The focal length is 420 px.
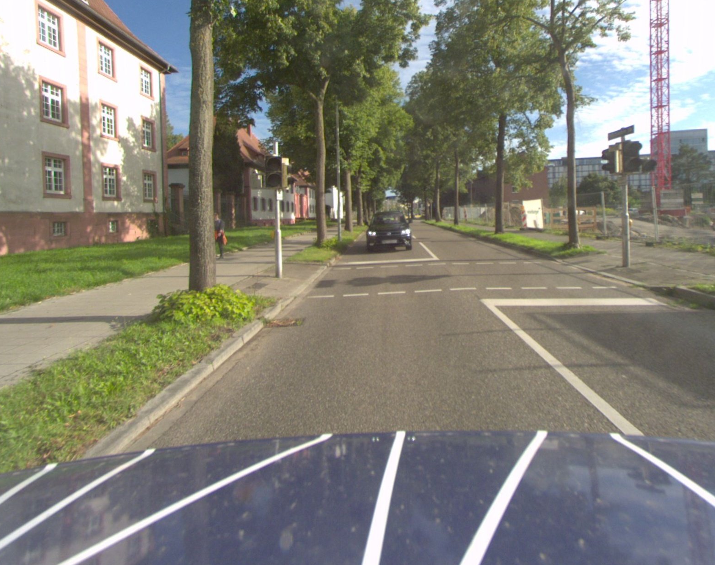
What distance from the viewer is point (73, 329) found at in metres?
6.66

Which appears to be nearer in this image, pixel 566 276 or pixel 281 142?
pixel 566 276

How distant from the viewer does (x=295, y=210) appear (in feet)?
223

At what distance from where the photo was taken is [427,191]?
56.7 meters

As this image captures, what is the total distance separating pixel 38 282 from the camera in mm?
9467

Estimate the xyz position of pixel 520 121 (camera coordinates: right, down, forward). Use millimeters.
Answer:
(8742, -8487, 20412)

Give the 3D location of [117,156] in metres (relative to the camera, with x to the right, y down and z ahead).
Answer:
(-13.11, -7.08, 23.97)

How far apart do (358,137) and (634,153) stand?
65.7 ft

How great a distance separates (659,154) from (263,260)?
7574 centimetres

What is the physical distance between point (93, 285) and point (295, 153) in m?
18.9

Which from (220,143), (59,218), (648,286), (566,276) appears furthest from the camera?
(220,143)

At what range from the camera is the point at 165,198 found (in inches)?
1134

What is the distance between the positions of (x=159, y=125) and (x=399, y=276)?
24.2 metres

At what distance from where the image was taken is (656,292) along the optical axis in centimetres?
765

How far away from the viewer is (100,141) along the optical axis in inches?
888

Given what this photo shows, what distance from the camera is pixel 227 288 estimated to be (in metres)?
9.70

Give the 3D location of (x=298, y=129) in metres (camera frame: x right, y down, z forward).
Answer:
(-3.42, -9.12, 24.38)

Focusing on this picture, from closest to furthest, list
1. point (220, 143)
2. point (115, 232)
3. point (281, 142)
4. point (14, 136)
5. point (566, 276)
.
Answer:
point (566, 276) < point (14, 136) < point (115, 232) < point (281, 142) < point (220, 143)

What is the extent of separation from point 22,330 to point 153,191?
77.8 ft

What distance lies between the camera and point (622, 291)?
821 cm

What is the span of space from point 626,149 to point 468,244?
10466mm

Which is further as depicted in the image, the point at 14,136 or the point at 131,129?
the point at 131,129

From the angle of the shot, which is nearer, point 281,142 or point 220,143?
point 281,142
